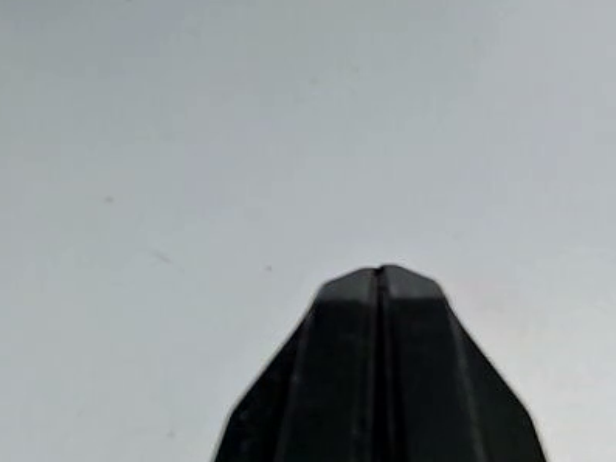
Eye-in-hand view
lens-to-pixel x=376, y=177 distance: 12.8 cm
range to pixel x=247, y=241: 12.7 cm
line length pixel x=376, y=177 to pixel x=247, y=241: 3.9 cm
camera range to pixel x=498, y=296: 9.5 cm
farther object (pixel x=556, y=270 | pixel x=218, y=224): Pixel x=218, y=224
